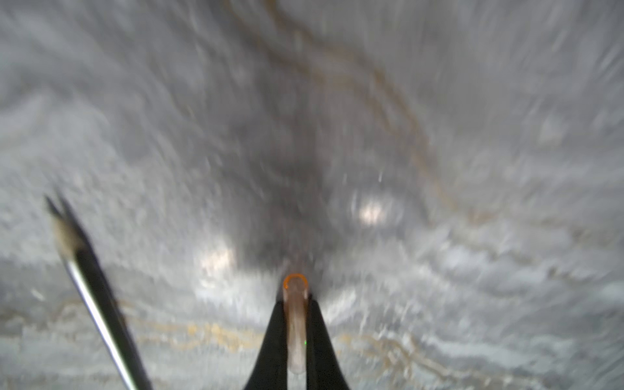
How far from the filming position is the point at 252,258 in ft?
0.251

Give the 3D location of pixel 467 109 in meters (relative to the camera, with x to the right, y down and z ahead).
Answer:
(0.047, -0.022, 0.062)

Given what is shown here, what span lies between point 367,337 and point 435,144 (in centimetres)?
8.2

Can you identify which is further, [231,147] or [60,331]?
[60,331]

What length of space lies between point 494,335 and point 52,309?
0.612ft

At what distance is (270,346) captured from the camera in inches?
2.66

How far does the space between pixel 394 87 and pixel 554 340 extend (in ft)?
0.495

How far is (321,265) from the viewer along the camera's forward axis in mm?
80

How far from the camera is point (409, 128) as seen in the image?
63 mm

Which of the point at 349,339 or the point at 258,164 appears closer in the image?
the point at 258,164

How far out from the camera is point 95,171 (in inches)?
2.41

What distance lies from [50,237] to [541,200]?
0.537 feet

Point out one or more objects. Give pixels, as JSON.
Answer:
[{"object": "clear cap", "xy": [295, 331]}]

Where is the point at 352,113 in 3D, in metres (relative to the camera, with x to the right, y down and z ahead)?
(0.014, -0.020, 0.060)

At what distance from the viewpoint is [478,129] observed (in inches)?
2.55

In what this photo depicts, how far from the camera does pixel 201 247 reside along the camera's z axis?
0.240 ft

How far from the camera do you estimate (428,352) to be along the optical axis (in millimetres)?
106
